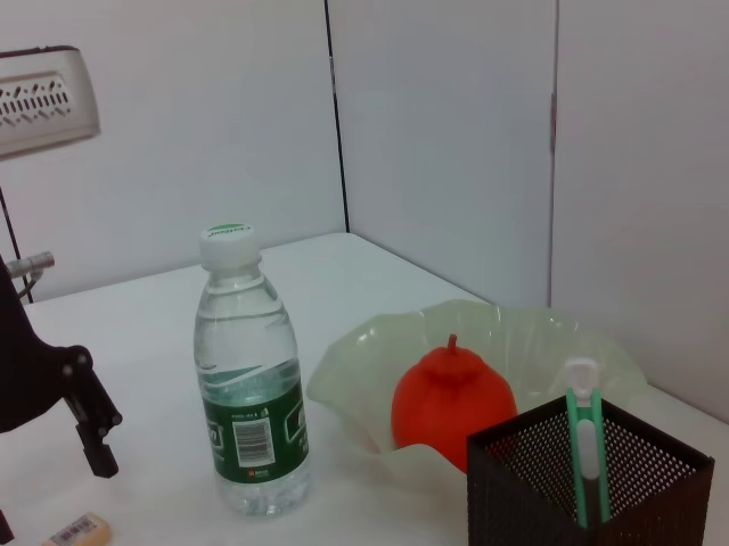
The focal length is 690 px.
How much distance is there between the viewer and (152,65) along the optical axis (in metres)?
0.782

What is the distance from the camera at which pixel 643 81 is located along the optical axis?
47.4 cm

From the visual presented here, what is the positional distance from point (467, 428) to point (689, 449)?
16.3 cm

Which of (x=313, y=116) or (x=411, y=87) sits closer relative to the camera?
(x=411, y=87)

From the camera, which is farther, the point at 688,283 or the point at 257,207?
the point at 257,207

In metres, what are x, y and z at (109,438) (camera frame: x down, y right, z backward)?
(0.123, -0.196, -0.520)

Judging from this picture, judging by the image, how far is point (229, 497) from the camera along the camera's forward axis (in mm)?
426

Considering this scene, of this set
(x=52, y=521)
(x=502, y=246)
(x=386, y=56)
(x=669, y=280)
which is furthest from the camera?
(x=386, y=56)

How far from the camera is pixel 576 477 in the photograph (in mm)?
317

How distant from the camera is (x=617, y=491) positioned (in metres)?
0.321

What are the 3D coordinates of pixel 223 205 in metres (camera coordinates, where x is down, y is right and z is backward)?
(-0.087, -0.187, -0.868)

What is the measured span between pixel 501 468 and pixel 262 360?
16.1 centimetres

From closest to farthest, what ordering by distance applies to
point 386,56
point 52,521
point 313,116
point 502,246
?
1. point 52,521
2. point 502,246
3. point 386,56
4. point 313,116

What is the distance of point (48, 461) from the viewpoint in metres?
0.499

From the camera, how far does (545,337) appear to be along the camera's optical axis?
0.528m

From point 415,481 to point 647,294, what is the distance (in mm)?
231

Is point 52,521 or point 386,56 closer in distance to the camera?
point 52,521

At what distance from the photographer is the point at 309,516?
0.425 metres

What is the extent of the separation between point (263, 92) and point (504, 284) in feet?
1.288

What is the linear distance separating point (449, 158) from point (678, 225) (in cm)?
27.1

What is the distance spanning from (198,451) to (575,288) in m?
0.327

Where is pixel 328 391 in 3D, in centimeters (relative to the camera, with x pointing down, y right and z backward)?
(8.0, -3.0, -47.1)

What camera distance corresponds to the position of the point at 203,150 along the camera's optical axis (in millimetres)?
836
